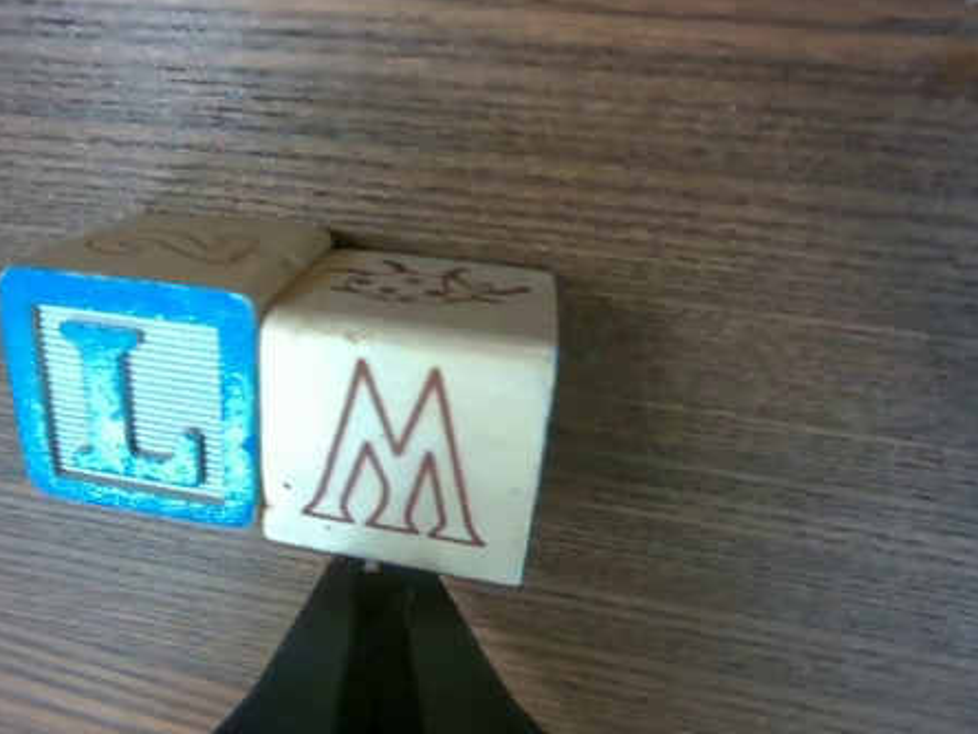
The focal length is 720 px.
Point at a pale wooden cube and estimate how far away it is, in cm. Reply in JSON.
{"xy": [406, 338], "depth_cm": 7.1}
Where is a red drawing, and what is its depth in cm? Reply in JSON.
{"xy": [430, 472], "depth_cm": 7.5}
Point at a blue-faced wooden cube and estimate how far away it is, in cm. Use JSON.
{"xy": [131, 307], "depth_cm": 7.5}
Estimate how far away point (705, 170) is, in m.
0.087
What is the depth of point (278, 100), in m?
0.095
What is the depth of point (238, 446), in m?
0.079
